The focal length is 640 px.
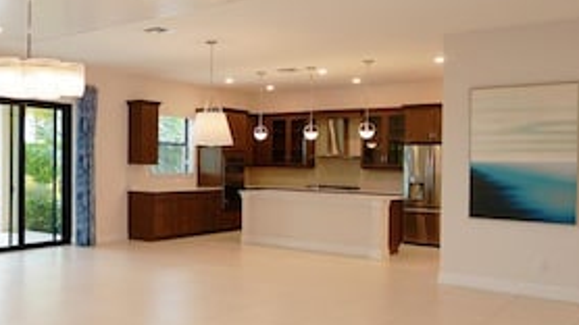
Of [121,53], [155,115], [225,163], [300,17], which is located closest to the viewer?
[300,17]

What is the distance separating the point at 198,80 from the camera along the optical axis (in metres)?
11.4

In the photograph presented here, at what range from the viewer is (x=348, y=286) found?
285 inches

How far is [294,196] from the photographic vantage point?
10378 mm

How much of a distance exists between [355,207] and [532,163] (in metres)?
2.98

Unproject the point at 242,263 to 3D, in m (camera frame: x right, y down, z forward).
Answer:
(-0.65, 1.36, 8.54)

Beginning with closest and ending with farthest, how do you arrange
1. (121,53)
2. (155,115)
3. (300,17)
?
(300,17), (121,53), (155,115)

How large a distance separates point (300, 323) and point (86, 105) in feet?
18.3

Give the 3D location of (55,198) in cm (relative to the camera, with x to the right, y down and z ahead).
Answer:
(-363, 55, 936)

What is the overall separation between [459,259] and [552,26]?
2.58 metres

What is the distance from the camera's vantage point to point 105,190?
9.93 meters

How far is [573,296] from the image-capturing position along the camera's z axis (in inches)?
279

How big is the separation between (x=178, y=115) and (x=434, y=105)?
4342 mm

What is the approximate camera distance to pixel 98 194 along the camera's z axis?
9.79m

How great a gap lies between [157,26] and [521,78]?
383cm

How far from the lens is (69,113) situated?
9481 mm

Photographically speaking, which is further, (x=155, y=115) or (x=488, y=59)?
(x=155, y=115)

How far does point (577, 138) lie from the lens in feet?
23.3

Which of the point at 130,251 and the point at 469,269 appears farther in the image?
the point at 130,251

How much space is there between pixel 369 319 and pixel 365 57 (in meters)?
4.36

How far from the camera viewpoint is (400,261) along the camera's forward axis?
30.8ft

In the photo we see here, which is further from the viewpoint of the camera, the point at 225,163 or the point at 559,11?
the point at 225,163

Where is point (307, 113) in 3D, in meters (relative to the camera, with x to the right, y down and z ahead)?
(0.25, -0.94, 12.87)
